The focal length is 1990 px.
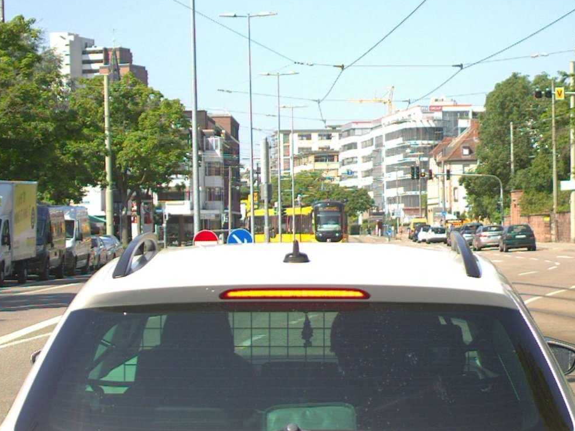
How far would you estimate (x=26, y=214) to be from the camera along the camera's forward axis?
196 ft

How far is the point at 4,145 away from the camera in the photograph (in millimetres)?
64953

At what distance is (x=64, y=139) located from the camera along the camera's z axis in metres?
74.9

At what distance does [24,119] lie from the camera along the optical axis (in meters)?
64.2

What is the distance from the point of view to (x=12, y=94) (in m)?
66.4

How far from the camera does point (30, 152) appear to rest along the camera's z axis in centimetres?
7383

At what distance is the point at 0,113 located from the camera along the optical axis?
65.4 m

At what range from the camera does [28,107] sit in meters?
63.9

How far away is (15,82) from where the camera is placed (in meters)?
64.4
